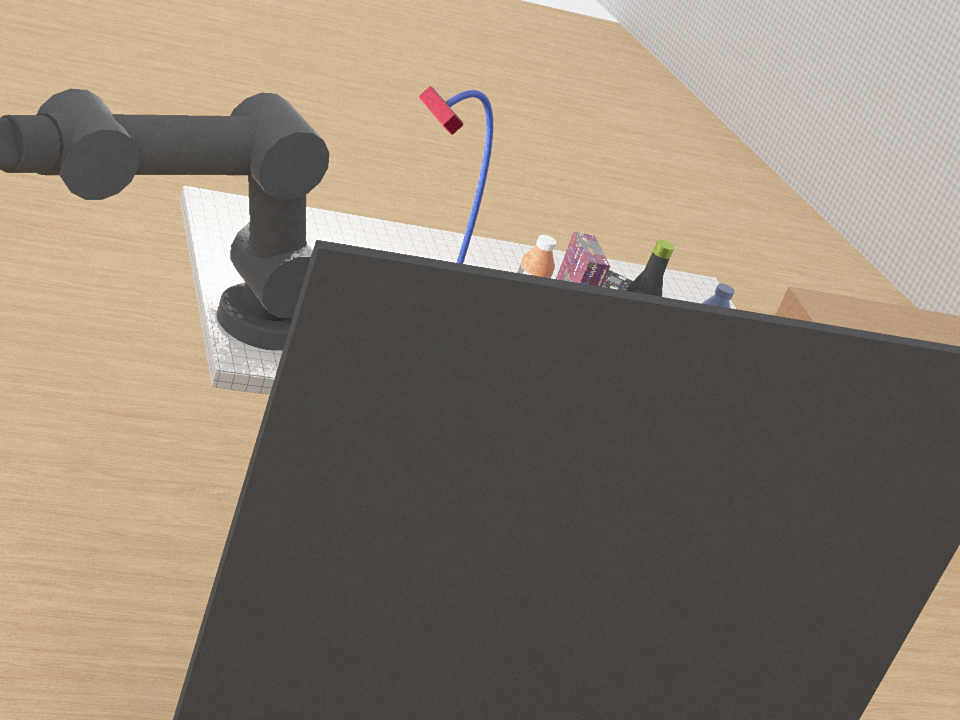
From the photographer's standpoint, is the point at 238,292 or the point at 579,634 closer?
the point at 579,634

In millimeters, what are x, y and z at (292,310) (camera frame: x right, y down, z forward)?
(-271, -72, 2423)

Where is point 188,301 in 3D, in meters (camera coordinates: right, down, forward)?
(-0.744, -0.149, 4.271)

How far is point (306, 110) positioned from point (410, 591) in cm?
355.0

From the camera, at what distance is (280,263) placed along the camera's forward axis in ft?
7.754

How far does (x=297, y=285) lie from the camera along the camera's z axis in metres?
2.400

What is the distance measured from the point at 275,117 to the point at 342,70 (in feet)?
12.239

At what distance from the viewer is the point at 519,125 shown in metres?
6.011

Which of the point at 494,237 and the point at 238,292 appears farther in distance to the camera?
the point at 494,237

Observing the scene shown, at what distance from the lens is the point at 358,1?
659.4 cm

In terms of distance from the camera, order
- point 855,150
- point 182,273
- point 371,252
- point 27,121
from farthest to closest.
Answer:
point 855,150 > point 182,273 > point 27,121 > point 371,252

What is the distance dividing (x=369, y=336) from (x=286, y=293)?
46.7cm

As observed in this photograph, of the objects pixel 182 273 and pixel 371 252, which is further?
pixel 182 273

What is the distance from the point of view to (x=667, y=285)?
10.014 feet

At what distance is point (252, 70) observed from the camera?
5674mm

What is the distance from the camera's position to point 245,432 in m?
3.858

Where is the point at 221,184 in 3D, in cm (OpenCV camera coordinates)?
(-75.4, -51.2, 488.3)

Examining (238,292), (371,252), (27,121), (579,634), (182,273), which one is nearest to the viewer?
(371,252)

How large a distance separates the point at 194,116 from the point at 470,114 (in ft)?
12.326

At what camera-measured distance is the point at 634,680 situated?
7.852ft

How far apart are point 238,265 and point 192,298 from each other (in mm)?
1896

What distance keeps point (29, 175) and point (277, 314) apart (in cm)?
239.3

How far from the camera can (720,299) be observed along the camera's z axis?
2707mm
